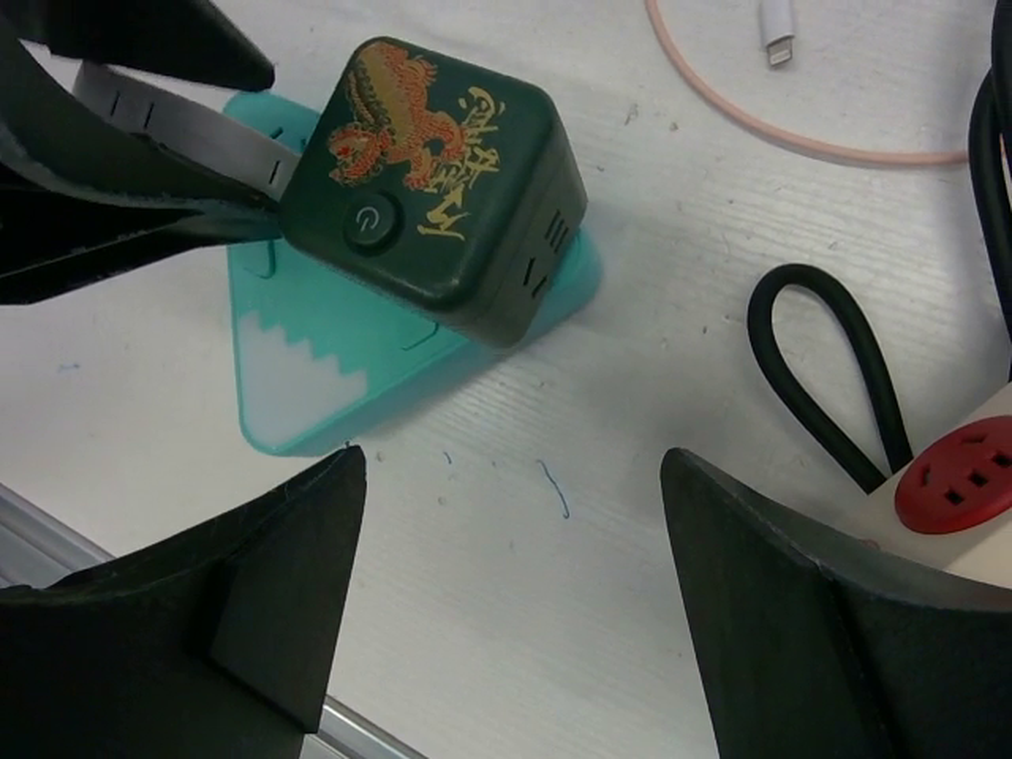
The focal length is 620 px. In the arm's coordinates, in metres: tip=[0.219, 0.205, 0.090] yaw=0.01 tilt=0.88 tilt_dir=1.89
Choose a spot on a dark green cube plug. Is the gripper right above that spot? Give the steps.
Dark green cube plug: pixel (437, 190)
Spot straight below the gripper: (592, 429)
Error right in the picture ~ -0.013 m
Error up in the picture ~ 0.063 m
Picture right, in the arm's axes = (cos(yaw), sin(yaw)) = (cos(0.01), sin(0.01)) = (1.000, 0.010)
Picture up, in the arm's axes = (-sin(yaw), cos(yaw)) = (-0.010, 1.000)
Move = error right * picture right + error up * picture up = -0.013 * (1.000, 0.010) + 0.063 * (-0.010, 1.000) = (-0.014, 0.063) m
Target = tip + move = (0.219, 0.205) + (-0.014, 0.063) = (0.205, 0.268) m
Length of the move = sqrt((-0.014)**2 + 0.063**2) = 0.065 m
Lined up (within 0.02 m)? 0.065 >= 0.02, so no
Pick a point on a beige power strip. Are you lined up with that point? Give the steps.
Beige power strip: pixel (978, 552)
Spot straight below the gripper: (592, 429)
Error right in the picture ~ 0.099 m
Error up in the picture ~ -0.014 m
Picture right, in the arm's axes = (cos(yaw), sin(yaw)) = (cos(0.01), sin(0.01)) = (1.000, 0.010)
Picture up, in the arm's axes = (-sin(yaw), cos(yaw)) = (-0.010, 1.000)
Move = error right * picture right + error up * picture up = 0.099 * (1.000, 0.010) + (-0.014) * (-0.010, 1.000) = (0.099, -0.013) m
Target = tip + move = (0.219, 0.205) + (0.099, -0.013) = (0.318, 0.192) m
Length of the move = sqrt(0.099**2 + (-0.013)**2) = 0.100 m
Lined up (within 0.02 m)? 0.100 >= 0.02, so no
